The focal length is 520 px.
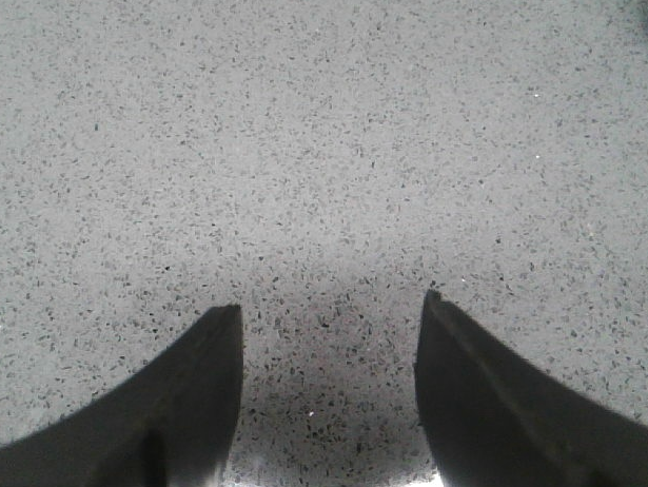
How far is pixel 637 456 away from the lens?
0.210 feet

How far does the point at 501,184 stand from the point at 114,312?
0.672ft

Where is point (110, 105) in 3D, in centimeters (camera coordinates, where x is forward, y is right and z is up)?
(28.7, -11.9, 7.7)

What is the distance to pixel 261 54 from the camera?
0.975 feet

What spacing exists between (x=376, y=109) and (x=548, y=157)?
0.314ft

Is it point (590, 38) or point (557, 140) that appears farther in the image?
point (590, 38)

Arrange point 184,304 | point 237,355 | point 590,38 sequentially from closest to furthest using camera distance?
point 237,355
point 184,304
point 590,38

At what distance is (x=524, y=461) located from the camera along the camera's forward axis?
73 millimetres

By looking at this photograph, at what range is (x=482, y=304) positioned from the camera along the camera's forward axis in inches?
9.93

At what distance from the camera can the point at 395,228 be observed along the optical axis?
0.867ft

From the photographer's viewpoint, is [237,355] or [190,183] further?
[190,183]

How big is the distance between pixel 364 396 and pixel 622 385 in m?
0.118

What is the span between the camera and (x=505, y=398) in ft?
0.259

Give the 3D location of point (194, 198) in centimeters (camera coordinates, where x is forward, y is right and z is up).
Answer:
(27.0, -6.8, 2.3)

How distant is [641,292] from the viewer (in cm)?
25.3

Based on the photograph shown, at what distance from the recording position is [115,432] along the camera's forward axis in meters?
0.070

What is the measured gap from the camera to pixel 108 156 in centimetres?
27.8

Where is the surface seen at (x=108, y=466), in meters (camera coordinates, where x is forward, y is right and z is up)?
(0.063, -0.026, -0.026)

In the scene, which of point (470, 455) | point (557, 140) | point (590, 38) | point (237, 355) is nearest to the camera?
point (470, 455)

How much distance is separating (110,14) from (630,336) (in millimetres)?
333

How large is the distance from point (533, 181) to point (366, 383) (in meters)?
0.136

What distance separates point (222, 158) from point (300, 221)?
5.6cm

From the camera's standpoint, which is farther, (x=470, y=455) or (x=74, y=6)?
(x=74, y=6)
